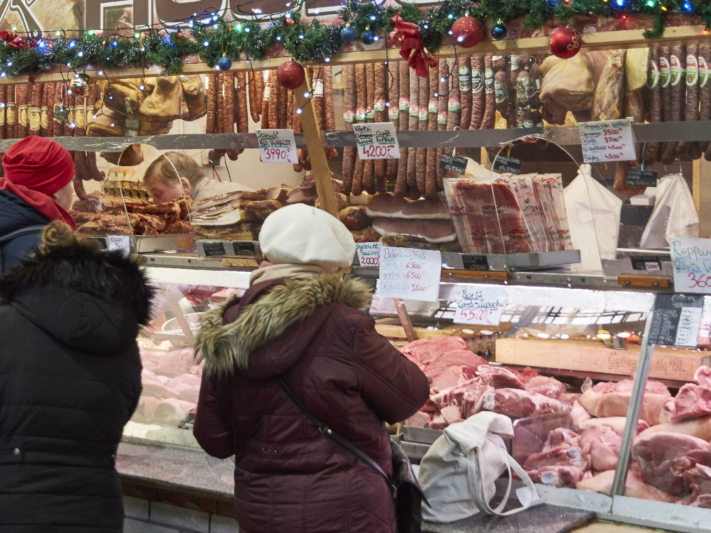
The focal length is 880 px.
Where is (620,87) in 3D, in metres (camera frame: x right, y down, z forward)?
(1.17, -0.79, 3.93)

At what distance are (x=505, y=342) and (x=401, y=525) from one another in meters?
1.53

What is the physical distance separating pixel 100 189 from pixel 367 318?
3507 millimetres

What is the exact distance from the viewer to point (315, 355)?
8.82 ft

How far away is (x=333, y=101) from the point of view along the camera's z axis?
16.1 feet

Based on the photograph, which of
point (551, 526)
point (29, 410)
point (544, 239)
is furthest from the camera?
point (544, 239)

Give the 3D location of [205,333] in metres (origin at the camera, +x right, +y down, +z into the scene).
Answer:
(-0.47, 0.21, 2.78)

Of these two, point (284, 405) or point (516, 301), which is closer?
point (284, 405)

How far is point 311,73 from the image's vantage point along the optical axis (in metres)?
4.31

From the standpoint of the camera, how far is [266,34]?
396 cm

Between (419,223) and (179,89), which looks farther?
(179,89)

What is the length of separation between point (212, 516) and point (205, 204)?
65.2 inches

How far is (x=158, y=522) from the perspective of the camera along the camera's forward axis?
12.5 ft

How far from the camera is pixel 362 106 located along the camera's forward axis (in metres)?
4.31

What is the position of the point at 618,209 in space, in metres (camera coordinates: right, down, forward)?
(1.12, -0.24, 3.78)

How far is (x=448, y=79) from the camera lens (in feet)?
13.7

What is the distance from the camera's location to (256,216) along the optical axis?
14.8 feet

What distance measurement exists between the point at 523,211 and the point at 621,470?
1145 mm

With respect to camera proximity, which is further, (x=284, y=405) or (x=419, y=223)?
(x=419, y=223)

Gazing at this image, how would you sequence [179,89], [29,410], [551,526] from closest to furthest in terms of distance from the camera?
[29,410] < [551,526] < [179,89]

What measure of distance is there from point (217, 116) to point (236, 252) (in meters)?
0.82

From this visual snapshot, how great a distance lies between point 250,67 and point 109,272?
65.3 inches

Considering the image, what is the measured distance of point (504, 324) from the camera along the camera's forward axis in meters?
4.31
